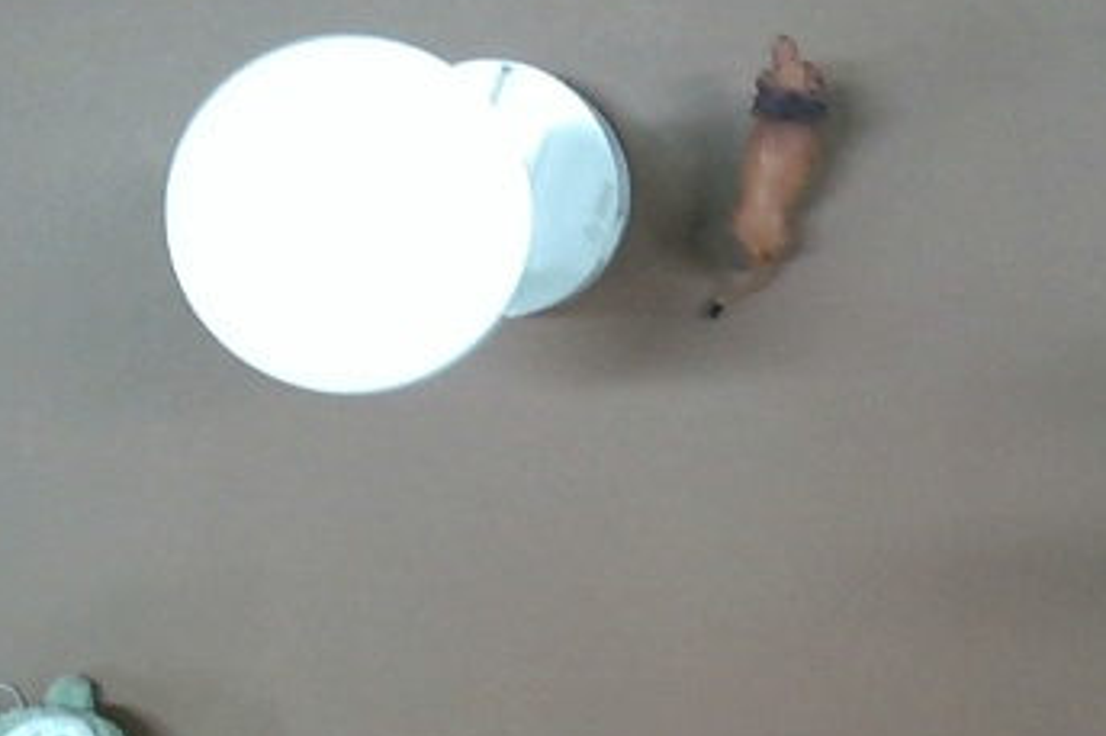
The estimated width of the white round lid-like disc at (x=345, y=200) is 11 cm.
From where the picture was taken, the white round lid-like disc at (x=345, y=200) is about 40 cm away.
